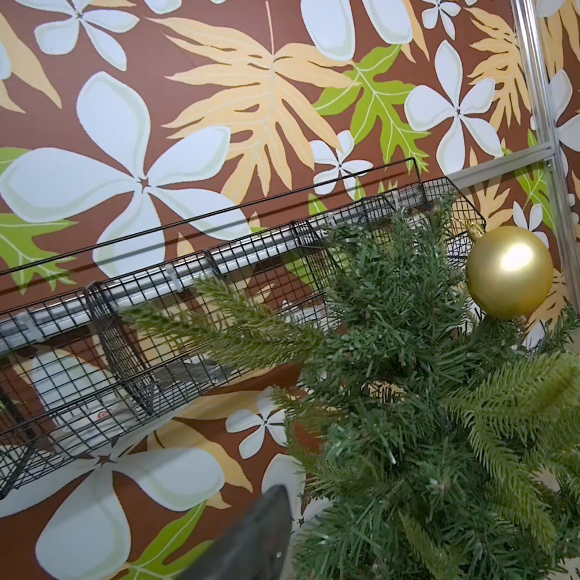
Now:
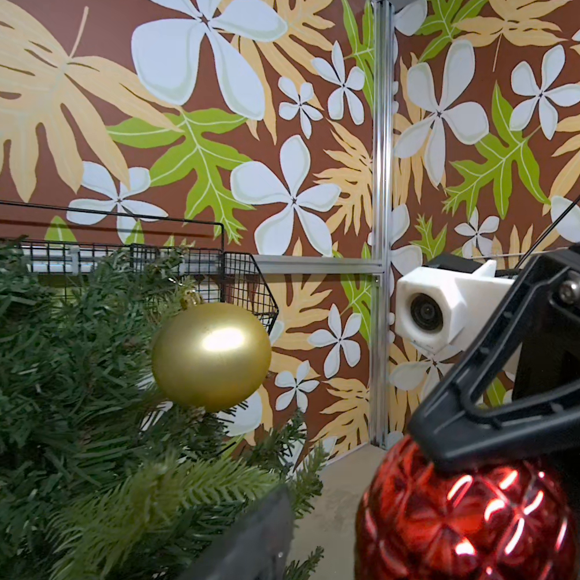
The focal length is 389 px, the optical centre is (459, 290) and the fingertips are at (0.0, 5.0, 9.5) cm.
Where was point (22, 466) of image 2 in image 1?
[413, 375]
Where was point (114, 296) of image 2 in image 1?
[417, 243]
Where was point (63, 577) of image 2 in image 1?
[481, 442]
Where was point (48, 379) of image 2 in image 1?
[410, 315]
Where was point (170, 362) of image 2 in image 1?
[486, 283]
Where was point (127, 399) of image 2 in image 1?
[458, 319]
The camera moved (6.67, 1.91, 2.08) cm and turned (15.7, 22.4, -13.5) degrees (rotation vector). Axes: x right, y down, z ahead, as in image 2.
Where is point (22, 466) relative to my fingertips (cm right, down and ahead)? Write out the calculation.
Same point in image 1: (413, 375)
Lens distortion: small
With the camera's turn undone = (413, 375) rotated by (-15.7, -22.4, 13.5) degrees = (186, 483)
Shift in x = 186 - 22 = 164 px
Pixels from centre = 186 - 459 = -273 px
Depth = (focal length * move right - pixels from centre * move ahead) / shift = (389 * 6.67 - (-273) * 2.08) / 164 = (2594.63 - (-567.84)) / 164 = 3162.47 / 164 = 19.3 cm
Right of the camera ~ -21.8 cm
Down from the camera ~ 8.2 cm
From the fingertips = (right, down, depth) - fingertips = (-21.8, 8.2, 19.3) - (0.0, 5.0, 9.5) = (-21.8, 3.2, 9.8) cm
Between the fingers? no
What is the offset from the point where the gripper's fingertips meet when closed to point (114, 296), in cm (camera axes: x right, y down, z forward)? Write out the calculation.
Same point in image 1: (417, 243)
Lens distortion: small
With the camera's turn undone = (417, 243) rotated by (-15.7, -22.4, 13.5) degrees = (249, 322)
Shift in x = 249 - 114 = 135 px
Pixels from centre = 249 - 459 = -210 px
Depth = (focal length * move right - pixels from centre * move ahead) / shift = (389 * 6.67 - (-210) * 2.08) / 135 = (2594.63 - (-436.8)) / 135 = 3031.43 / 135 = 22.5 cm
Right of the camera = (x - centre x) * depth / focal length = (114 - 459) * 22.5 / 389 = -20.0 cm
Down from the camera = (y - centre y) * depth / focal length = (296 - 290) * 22.5 / 389 = 0.3 cm
From the fingertips = (right, down, depth) - fingertips = (-20.0, 0.3, 22.5) - (0.0, 5.0, 9.5) = (-20.0, -4.7, 13.0) cm
Between the fingers? no
